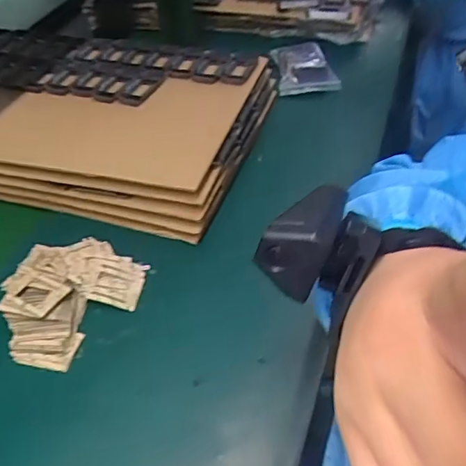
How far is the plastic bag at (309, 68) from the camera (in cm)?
75.7
